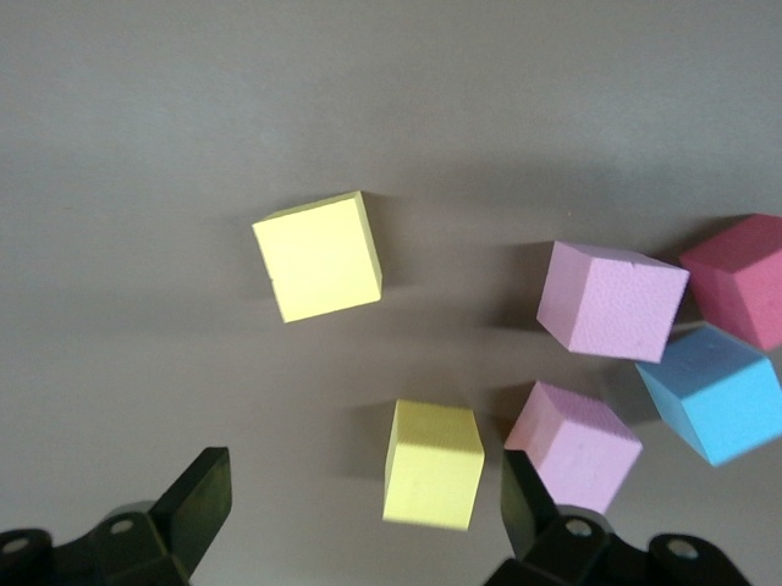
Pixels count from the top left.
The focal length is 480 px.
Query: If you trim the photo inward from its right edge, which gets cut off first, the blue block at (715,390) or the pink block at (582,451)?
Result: The blue block
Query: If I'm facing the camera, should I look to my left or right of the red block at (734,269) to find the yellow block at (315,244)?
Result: Right
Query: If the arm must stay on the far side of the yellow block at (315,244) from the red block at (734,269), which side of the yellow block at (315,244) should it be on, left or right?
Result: Left
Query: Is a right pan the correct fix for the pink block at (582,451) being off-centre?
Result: Yes
